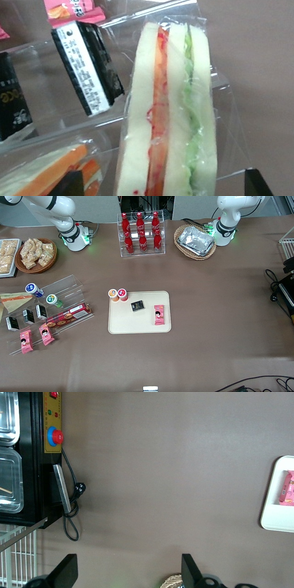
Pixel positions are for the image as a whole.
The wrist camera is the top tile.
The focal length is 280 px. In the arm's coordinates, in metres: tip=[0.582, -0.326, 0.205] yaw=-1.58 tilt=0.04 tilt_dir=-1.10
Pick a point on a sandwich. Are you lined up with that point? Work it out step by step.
Sandwich: at (167, 148)
Spot straight below the gripper: (166, 172)
Error right in the image ≈ 0.002 m
Error up in the image ≈ 0.019 m
Image right, in the arm's axes = (cos(yaw), sin(yaw)) = (cos(-1.58), sin(-1.58)) = (-0.009, -1.000)
Image up, in the arm's axes = (-sin(yaw), cos(yaw)) = (1.000, -0.009)
Move = error right · image right + error up · image up = 0.002 · (-0.009, -1.000) + 0.019 · (1.000, -0.009) = (0.019, -0.002) m
New position = tip + move = (0.582, -0.326) + (0.019, -0.002) = (0.601, -0.328) m
Length of the move = √(0.019² + (-0.002)²) = 0.019 m
Lined up (within 0.02 m)? 0.019 < 0.02, so yes
